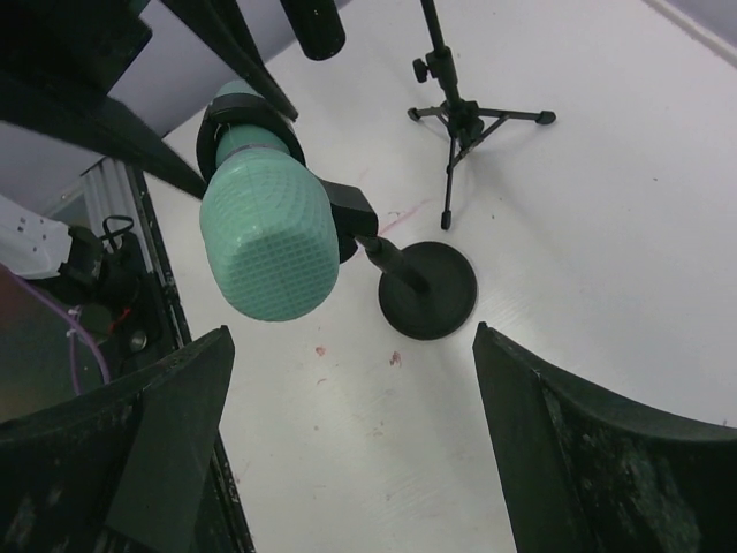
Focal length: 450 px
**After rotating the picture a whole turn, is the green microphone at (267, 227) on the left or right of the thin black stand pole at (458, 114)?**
Left

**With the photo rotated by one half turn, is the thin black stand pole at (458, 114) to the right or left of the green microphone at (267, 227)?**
Left

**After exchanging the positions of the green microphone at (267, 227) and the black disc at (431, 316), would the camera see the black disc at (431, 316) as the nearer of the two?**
Yes

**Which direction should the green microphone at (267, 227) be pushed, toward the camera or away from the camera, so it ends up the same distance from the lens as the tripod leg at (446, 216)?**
Away from the camera

